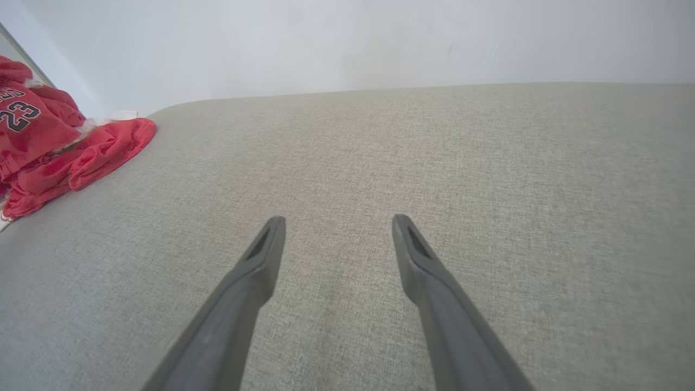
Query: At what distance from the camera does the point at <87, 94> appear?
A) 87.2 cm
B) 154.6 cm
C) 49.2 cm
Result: A
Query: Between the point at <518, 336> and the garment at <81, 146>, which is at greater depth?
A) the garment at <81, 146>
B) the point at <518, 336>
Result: A
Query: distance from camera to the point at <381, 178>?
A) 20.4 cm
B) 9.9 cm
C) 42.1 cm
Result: A
